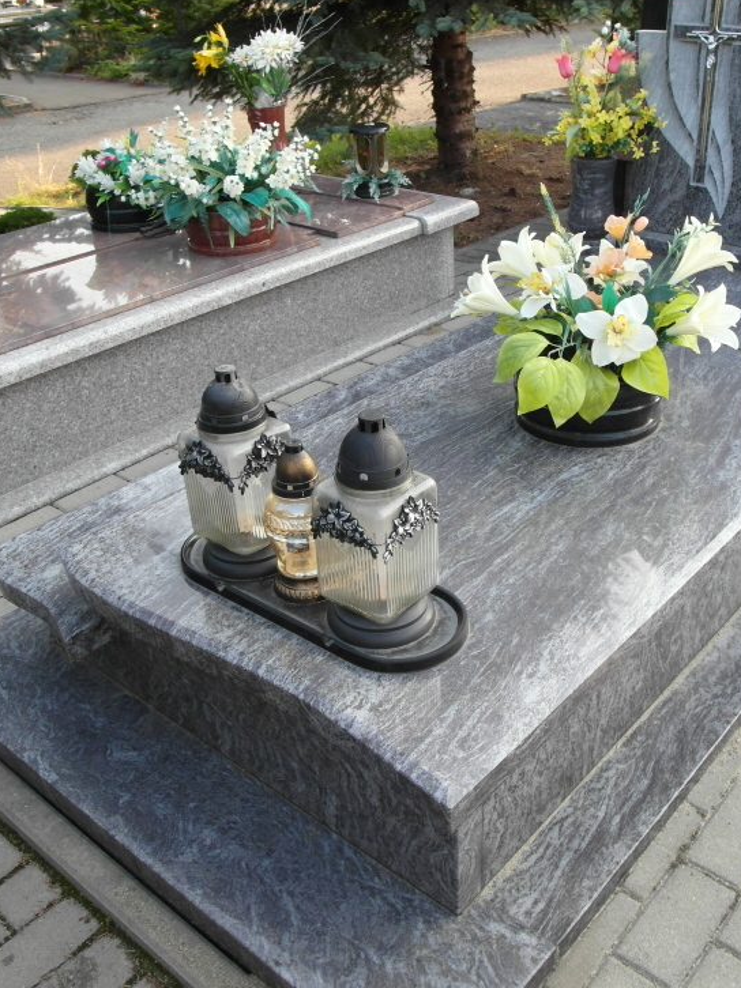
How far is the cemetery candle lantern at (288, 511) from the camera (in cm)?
164.3
